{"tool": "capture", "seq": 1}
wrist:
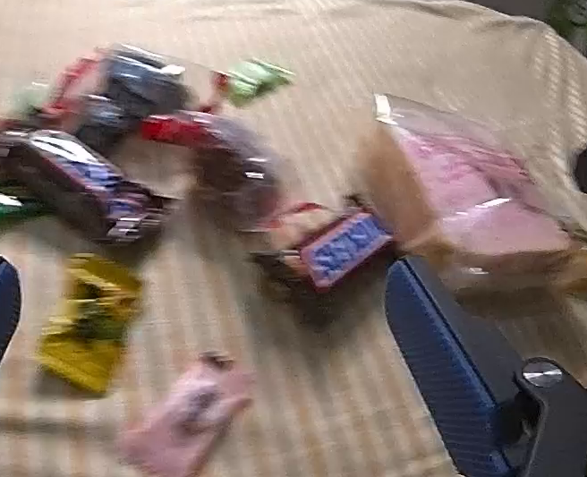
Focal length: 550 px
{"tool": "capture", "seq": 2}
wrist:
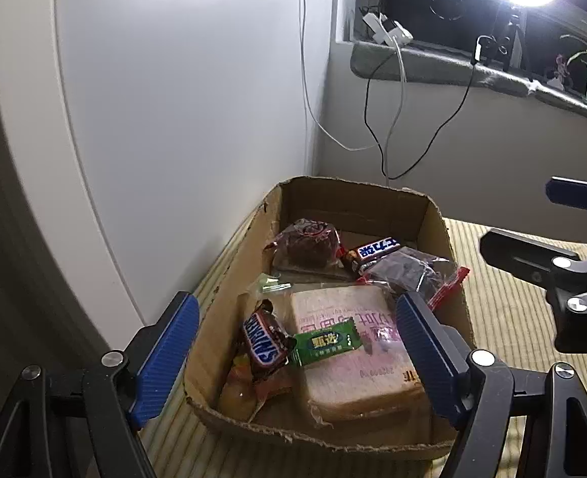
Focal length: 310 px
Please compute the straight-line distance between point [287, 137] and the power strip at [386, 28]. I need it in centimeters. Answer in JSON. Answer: {"value_cm": 43.1}
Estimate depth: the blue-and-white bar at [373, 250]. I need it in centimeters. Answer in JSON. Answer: {"value_cm": 29.8}
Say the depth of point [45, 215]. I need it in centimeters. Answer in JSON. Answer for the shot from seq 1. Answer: {"value_cm": 21.3}
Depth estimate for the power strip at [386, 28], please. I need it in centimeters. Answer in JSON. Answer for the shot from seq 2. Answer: {"value_cm": 59.9}
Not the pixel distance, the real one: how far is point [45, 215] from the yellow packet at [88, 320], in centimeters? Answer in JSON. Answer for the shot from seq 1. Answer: {"value_cm": 6.2}
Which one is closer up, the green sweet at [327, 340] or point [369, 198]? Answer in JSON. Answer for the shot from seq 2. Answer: {"value": "green sweet at [327, 340]"}
